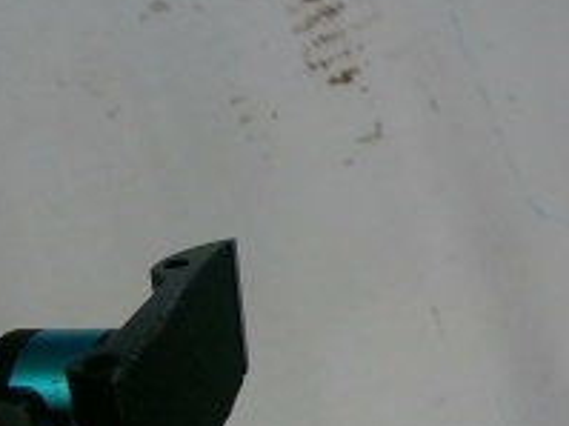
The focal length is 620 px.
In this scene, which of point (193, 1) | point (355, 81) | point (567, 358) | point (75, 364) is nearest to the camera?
point (75, 364)

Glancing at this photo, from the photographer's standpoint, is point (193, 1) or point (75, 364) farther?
point (193, 1)

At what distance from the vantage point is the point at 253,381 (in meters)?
0.315

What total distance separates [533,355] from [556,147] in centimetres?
10.5

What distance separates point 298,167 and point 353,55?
2.50 inches

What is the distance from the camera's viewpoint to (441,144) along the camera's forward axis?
306 millimetres

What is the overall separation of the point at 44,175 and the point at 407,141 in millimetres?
186

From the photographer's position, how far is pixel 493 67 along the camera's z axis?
0.304 m

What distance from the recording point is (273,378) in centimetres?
31.3

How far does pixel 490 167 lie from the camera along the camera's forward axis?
300 millimetres

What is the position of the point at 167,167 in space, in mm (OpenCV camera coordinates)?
(-57, -23, 334)

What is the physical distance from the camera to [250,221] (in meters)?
0.322

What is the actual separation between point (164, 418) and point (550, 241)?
10.16 inches

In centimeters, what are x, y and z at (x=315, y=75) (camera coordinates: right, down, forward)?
(1.8, -7.0, 32.2)

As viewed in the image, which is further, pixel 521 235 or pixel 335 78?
pixel 335 78

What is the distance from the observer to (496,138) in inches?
11.83

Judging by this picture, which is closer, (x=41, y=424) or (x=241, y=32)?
(x=41, y=424)

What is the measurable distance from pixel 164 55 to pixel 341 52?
9.1 cm

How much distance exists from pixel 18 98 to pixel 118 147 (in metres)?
0.059

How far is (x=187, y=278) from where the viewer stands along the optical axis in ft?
0.294

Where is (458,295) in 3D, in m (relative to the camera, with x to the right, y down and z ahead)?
(0.087, 0.041, 0.297)

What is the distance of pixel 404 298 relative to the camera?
0.994 feet

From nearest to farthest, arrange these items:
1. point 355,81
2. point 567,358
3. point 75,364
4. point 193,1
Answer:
point 75,364 → point 567,358 → point 355,81 → point 193,1
